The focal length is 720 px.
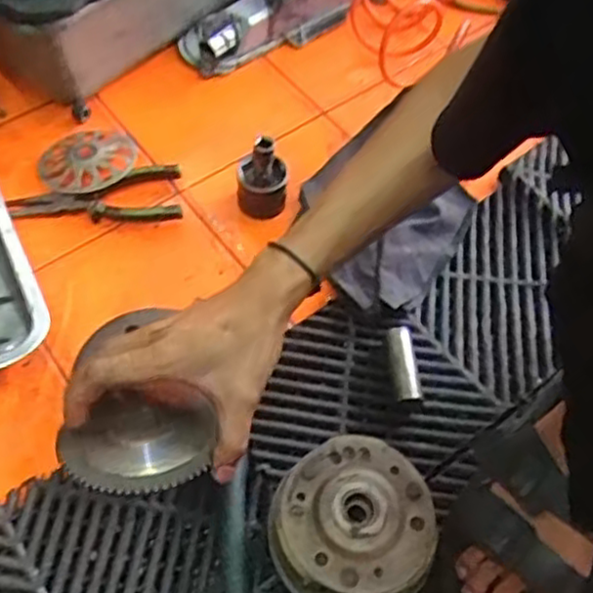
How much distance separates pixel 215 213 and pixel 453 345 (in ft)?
0.89

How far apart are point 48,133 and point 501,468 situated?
56.8 cm

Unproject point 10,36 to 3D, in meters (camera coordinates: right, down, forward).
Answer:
(-0.259, -0.235, 0.631)

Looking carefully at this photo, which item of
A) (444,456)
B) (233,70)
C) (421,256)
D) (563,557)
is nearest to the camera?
(563,557)

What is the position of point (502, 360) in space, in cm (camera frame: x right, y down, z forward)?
(19.1, 6.0, 67.9)

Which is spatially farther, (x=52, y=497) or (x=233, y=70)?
(x=233, y=70)

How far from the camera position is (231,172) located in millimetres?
754

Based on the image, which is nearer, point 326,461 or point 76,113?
point 326,461

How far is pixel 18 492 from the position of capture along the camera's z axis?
57.4cm

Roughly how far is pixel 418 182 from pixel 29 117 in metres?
0.47

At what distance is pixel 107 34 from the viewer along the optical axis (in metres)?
0.71

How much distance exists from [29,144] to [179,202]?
0.19 m

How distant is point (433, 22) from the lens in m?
0.86

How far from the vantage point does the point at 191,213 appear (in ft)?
2.39

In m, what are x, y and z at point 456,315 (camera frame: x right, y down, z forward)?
(0.154, 0.018, 0.698)

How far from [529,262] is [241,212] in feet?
0.96

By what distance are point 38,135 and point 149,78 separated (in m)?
0.14

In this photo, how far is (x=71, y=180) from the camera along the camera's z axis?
725 mm

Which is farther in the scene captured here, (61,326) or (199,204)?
(199,204)

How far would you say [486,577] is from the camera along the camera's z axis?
0.55 metres

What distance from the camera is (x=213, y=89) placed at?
2.684 feet

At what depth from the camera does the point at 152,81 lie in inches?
32.26

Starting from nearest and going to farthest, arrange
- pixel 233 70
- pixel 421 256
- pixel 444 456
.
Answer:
pixel 444 456 < pixel 421 256 < pixel 233 70
